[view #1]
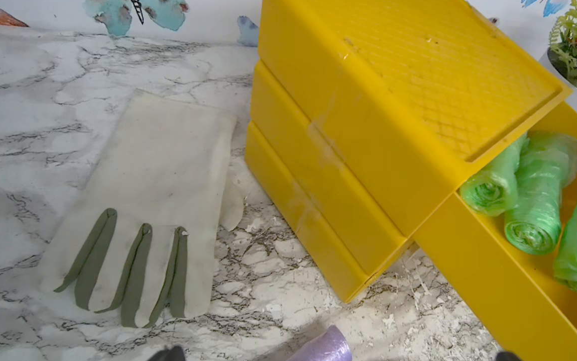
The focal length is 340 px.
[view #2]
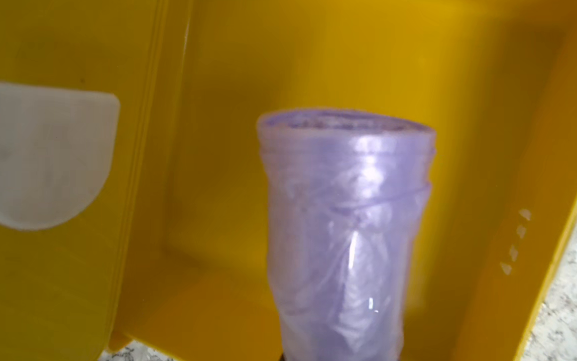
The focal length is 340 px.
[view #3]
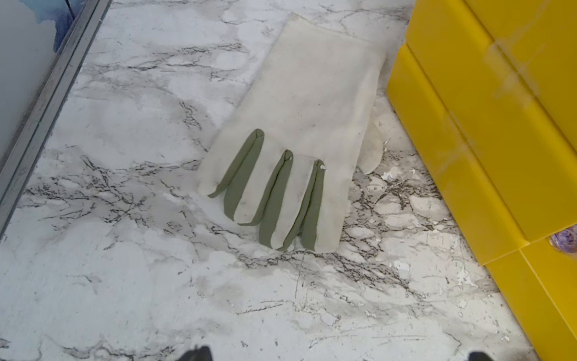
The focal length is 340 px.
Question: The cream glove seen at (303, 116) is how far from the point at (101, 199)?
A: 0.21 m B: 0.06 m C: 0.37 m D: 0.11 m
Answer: A

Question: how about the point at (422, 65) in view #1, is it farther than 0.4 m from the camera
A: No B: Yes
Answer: A

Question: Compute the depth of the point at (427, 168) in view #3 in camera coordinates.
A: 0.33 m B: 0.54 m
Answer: A

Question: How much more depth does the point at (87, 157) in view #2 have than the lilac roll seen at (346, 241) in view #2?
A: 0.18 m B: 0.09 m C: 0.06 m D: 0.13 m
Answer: C

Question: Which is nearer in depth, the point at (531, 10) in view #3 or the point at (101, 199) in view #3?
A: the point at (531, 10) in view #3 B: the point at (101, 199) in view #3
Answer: A

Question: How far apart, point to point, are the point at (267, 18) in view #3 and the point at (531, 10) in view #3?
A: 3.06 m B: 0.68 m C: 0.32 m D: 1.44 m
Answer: C

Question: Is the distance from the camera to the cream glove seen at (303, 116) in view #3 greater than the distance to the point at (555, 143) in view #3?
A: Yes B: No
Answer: A

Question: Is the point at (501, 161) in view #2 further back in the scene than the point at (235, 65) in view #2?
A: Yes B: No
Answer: B

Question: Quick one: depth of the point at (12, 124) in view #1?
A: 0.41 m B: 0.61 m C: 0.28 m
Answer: A

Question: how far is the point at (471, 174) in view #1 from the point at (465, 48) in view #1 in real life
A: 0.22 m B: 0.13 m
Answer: B

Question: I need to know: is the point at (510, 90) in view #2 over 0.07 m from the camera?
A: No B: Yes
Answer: B

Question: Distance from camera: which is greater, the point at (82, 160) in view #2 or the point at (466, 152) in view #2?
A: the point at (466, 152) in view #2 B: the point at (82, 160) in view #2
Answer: A

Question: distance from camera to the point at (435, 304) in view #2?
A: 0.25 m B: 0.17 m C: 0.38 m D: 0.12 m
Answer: B

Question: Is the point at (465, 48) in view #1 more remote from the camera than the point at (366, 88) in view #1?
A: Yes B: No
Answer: A

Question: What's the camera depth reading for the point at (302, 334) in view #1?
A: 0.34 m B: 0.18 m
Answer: A

